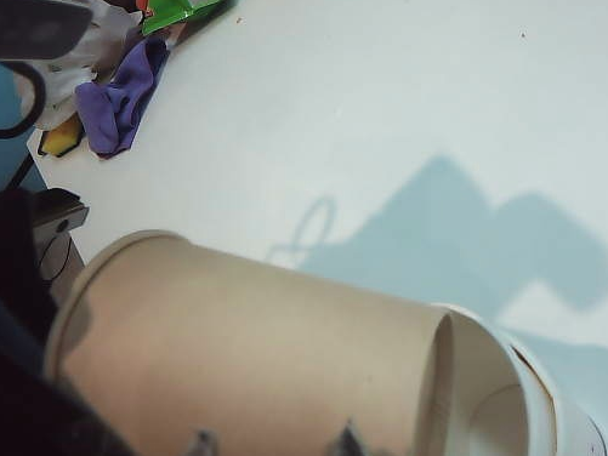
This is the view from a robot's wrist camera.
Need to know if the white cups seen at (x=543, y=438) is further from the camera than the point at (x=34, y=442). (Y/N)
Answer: Y
